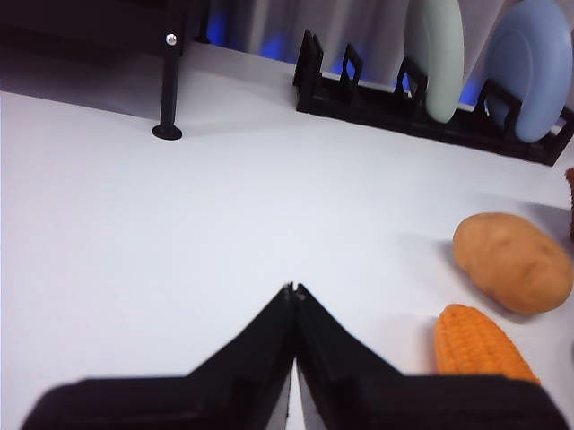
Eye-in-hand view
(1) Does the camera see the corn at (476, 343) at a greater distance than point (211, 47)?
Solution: no
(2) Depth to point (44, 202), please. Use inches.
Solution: 11.6
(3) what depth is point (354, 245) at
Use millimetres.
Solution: 342
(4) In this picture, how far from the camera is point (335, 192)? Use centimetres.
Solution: 40.6
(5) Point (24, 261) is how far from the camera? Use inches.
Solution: 9.8
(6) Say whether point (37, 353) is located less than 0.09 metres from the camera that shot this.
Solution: no
